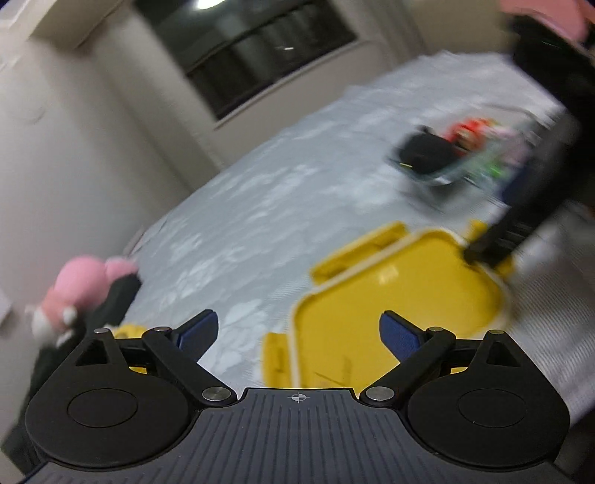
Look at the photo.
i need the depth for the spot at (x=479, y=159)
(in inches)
9.0 inches
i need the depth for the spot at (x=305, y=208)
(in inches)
19.1 inches
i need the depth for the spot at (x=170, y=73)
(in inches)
70.0 inches
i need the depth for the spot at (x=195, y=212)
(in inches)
39.7 inches
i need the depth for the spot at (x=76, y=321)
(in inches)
25.6 inches
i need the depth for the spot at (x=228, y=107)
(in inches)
80.4 inches
